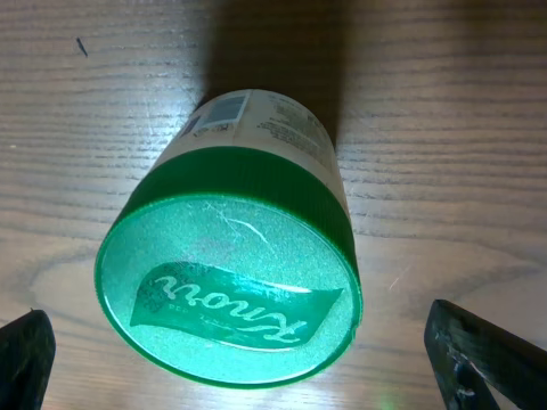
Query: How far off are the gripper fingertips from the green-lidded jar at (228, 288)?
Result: 0.016 m
